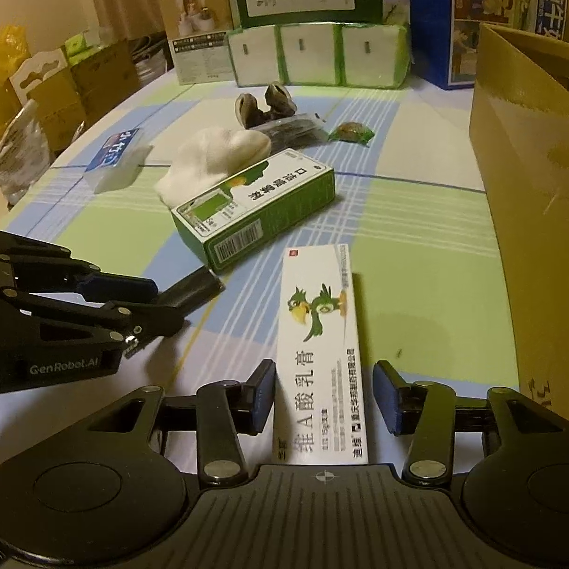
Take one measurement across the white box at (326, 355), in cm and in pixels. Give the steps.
Physical size ~ 3.3 cm
Endpoints: (277, 359), (359, 353)
Size in pixels = sqrt((359 - 277)**2 + (359 - 353)**2) = 82 px
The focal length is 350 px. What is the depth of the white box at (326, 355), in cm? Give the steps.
Depth = focal length * physical size / size in pixels = 350 * 3.3 / 82 = 14.1 cm
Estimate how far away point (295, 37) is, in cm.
38.9
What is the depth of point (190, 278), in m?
0.218
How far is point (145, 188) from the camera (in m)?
0.319
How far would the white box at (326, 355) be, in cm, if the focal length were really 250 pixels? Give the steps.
Depth = focal length * physical size / size in pixels = 250 * 3.3 / 82 = 10.1 cm
